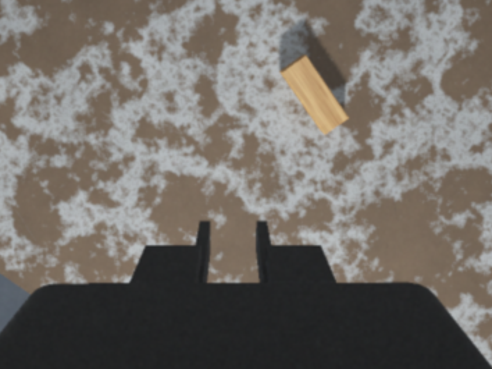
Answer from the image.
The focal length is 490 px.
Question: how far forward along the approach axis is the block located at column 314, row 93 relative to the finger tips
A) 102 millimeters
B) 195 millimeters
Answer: B)

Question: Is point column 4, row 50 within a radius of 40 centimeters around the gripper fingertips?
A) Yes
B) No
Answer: A)

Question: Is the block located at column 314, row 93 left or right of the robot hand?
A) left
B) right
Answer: B)

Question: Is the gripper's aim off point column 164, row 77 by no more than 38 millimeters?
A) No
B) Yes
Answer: A)

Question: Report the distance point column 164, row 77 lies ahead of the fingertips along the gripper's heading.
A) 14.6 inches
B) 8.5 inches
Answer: B)

